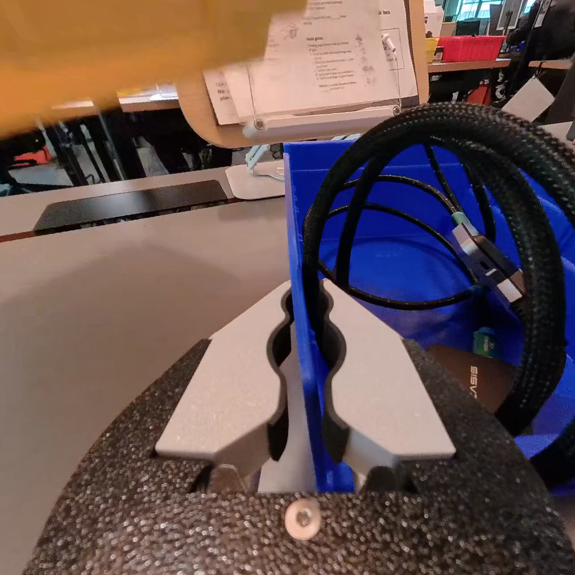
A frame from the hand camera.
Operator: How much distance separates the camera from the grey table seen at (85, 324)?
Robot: 0.268 metres
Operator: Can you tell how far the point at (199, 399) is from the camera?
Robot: 0.075 metres
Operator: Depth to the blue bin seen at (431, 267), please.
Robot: 0.285 metres
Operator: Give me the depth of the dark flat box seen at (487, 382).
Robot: 0.162 metres
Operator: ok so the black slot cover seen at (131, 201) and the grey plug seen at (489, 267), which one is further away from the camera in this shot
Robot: the black slot cover
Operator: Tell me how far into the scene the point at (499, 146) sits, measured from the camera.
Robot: 0.081 metres
